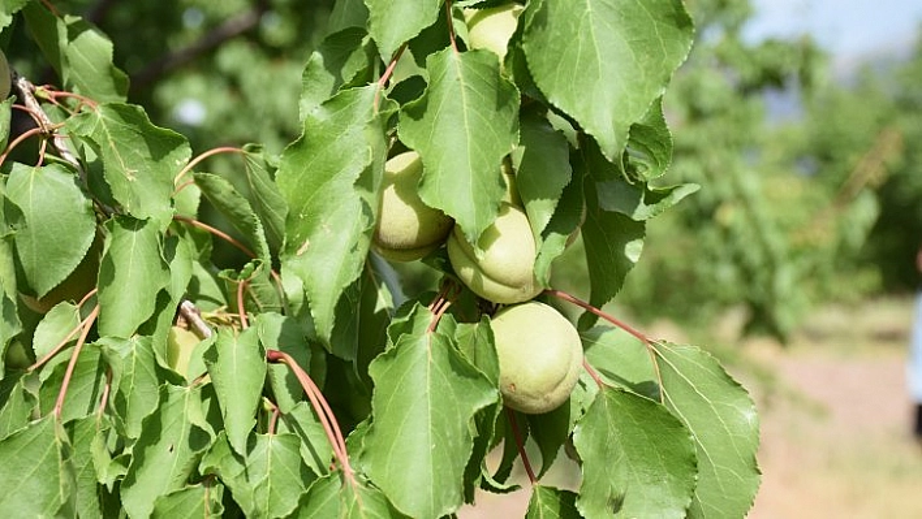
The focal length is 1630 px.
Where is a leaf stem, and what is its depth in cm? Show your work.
Location: (319, 411)
Endpoints: (283, 351), (357, 485)
Size in pixels = sqrt((357 - 283)**2 + (485 - 351)**2) = 153 px
True size ~ 5.5 cm
Depth = focal length * true size / size in pixels = 1630 * 5.5 / 153 = 58.6 cm
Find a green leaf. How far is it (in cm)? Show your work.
Location: (331, 198)
Endpoints: (318, 333), (347, 91)
Size in pixels = sqrt((347 - 318)**2 + (333 - 91)**2) = 244 px
True size ~ 8.4 cm
Depth = focal length * true size / size in pixels = 1630 * 8.4 / 244 = 56.1 cm
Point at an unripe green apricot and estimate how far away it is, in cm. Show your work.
Location: (535, 357)
Endpoints: (528, 302), (544, 411)
Size in pixels = sqrt((544 - 528)**2 + (411 - 302)**2) = 110 px
True size ~ 3.8 cm
Depth = focal length * true size / size in pixels = 1630 * 3.8 / 110 = 56.3 cm
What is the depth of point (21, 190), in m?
0.600
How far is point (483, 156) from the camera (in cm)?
54.7
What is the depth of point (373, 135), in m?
0.547
